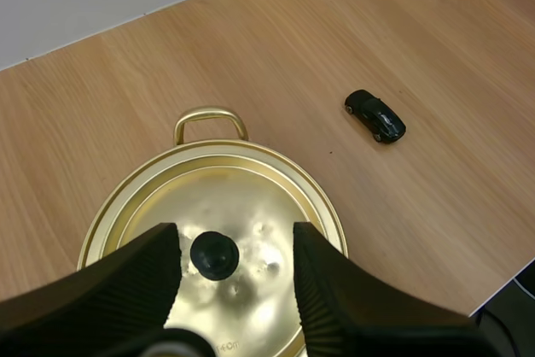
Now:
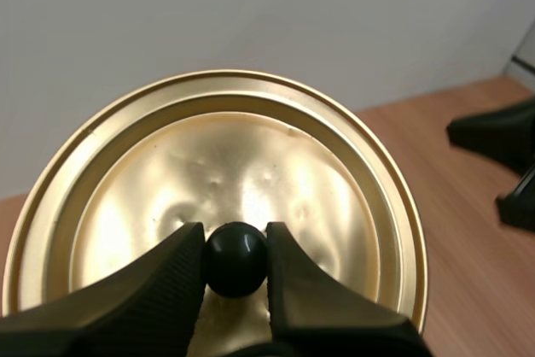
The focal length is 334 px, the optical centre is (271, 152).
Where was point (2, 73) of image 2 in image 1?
out of view
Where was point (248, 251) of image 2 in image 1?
moved
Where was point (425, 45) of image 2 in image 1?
out of view
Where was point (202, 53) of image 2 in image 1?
out of view
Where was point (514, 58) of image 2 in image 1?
out of view
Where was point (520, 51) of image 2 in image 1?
out of view
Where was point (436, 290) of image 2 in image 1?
[414, 148]
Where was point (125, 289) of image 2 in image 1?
on the gripper
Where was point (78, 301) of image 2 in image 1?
on the gripper
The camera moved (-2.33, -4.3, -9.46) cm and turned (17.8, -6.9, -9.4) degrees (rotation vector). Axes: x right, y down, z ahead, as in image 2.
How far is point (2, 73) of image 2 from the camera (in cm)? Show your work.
Match in image 1: out of view, so can't triangulate
Depth by eye ≈ 33.9 cm
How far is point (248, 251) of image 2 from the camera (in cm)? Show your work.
Match in image 1: it moved, so can't triangulate
Depth by eye ≈ 12.1 cm
